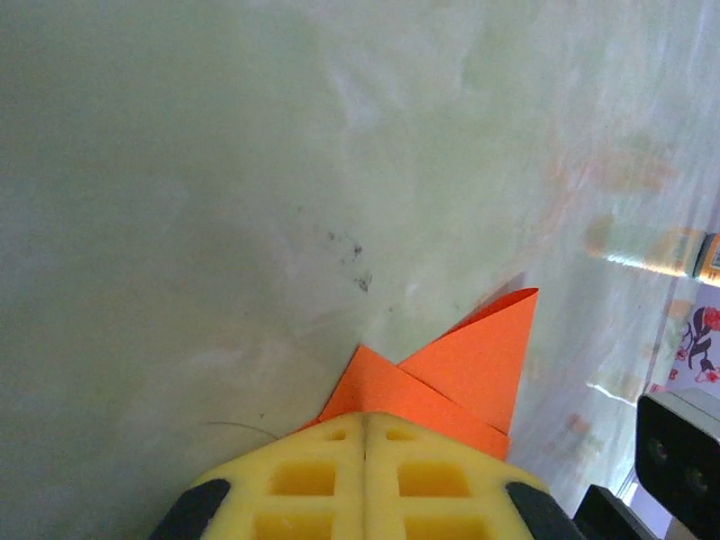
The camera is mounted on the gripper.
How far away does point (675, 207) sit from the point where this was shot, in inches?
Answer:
11.1 inches
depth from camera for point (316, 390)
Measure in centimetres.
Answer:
8.2 centimetres
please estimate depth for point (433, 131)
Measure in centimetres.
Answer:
8.5 centimetres
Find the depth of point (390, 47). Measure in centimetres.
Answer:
7.1 centimetres
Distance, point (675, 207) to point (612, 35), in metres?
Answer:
0.197 metres
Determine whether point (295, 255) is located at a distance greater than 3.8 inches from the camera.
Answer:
no
